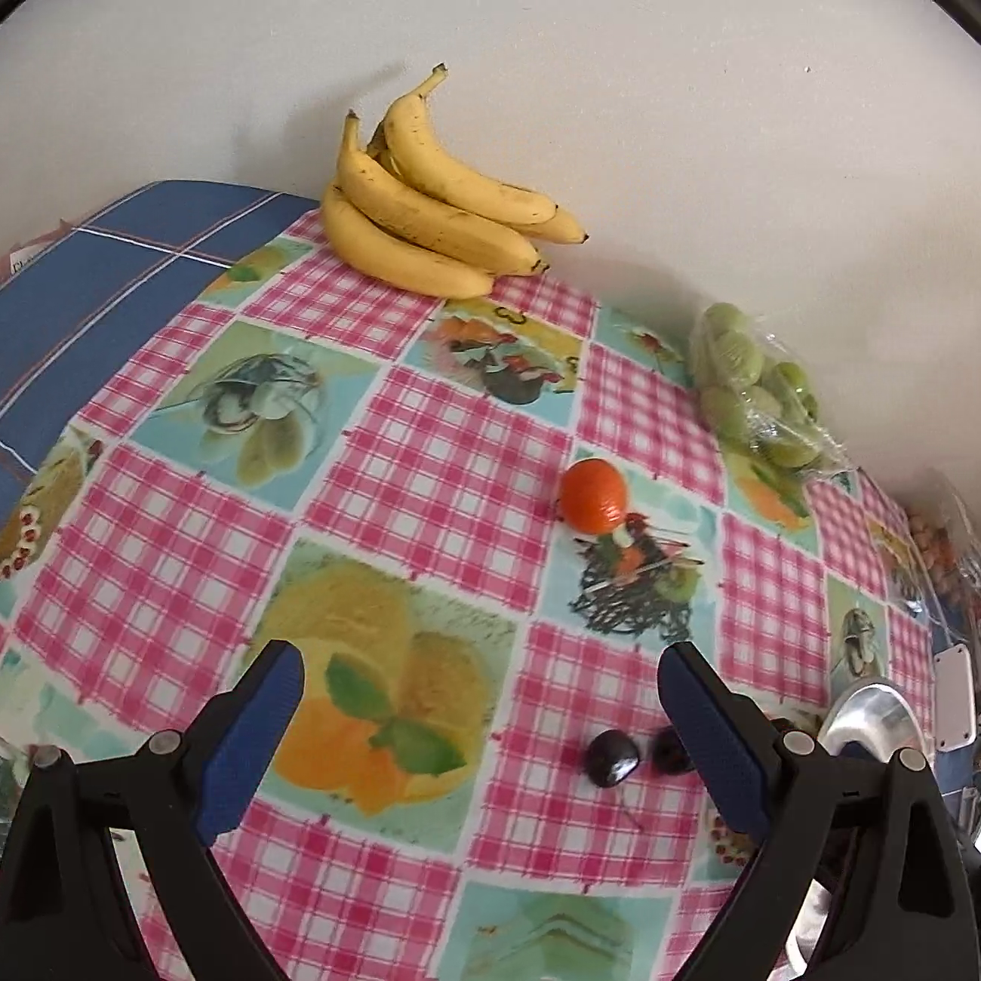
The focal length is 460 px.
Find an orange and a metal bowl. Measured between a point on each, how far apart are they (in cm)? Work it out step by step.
Orange: at (591, 488), depth ≈ 23.2 cm
Metal bowl: at (850, 727), depth ≈ 23.8 cm
Gap in the image plane ≈ 28.2 cm
Depth gap = 23.8 - 23.2 = 0.6 cm
Distance = √(gap in the image plane² + depth gap²) = √(28.2² + 0.6²) = 28.2 cm
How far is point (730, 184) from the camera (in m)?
0.279
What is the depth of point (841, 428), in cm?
41.0
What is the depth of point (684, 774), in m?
0.191
